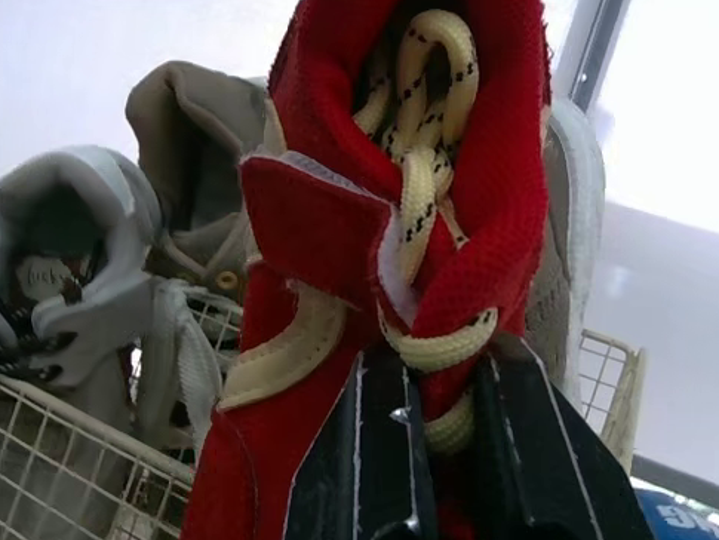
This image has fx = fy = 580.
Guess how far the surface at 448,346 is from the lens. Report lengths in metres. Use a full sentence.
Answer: The estimated depth of the surface at 448,346 from the camera is 0.074 m.
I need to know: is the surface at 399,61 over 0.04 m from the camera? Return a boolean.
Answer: true
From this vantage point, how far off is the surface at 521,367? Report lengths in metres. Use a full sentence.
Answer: The z-distance from the camera to the surface at 521,367 is 0.076 m.
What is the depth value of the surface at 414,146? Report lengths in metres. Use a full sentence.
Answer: Seen from the camera, the surface at 414,146 lies at a depth of 0.089 m.
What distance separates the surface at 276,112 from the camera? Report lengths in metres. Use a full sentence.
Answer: The camera sees the surface at 276,112 at a depth of 0.100 m.
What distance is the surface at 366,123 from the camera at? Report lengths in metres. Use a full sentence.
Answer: The camera depth at the surface at 366,123 is 0.094 m.
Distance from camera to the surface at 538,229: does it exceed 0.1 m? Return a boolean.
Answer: false
